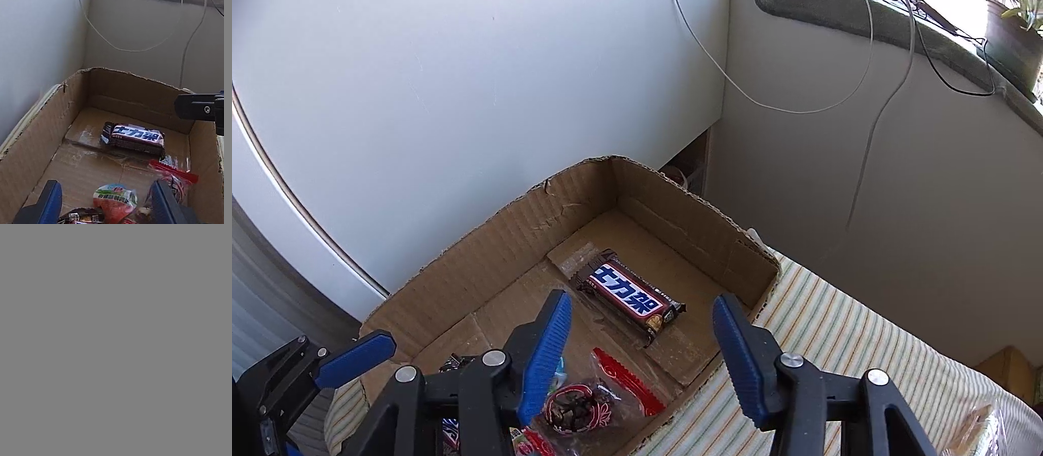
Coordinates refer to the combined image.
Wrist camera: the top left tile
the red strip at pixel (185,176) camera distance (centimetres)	22.5
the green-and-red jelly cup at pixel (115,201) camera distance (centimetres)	19.8
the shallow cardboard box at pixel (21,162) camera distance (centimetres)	18.8
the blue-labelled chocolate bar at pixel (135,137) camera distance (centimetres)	25.7
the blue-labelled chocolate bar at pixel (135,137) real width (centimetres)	3.0
